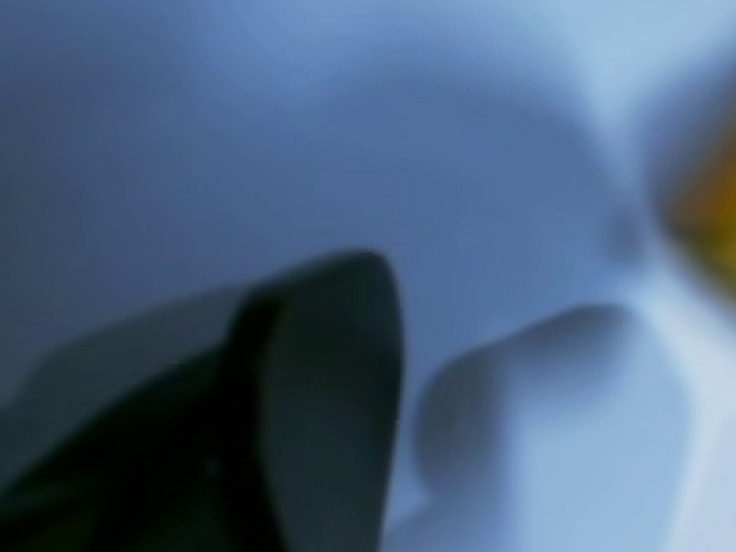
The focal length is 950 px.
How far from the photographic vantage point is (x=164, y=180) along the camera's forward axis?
133 millimetres

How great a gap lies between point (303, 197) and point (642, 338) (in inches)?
1.99

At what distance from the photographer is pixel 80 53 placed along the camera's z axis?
0.137 meters

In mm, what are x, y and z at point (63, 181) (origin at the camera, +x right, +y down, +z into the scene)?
(-35, -11, 132)

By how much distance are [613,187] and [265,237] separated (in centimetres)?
4.9

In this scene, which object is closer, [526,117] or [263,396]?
[263,396]

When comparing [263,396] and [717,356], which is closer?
[263,396]

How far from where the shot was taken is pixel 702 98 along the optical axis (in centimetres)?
14.3

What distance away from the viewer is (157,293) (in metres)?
0.130

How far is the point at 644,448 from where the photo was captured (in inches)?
5.06

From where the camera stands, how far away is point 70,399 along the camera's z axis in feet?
0.414

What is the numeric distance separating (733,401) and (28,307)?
0.093 m

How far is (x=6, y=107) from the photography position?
0.134 m

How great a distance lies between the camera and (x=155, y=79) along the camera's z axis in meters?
0.136

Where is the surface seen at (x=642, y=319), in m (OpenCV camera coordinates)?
(0.039, 0.006, 0.133)

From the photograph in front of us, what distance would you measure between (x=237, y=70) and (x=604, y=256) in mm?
56

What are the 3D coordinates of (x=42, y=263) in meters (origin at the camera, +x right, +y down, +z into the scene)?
(-0.037, -0.001, 0.130)

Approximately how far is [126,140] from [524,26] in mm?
57

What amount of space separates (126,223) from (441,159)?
4.1cm

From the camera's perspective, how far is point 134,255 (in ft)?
0.428
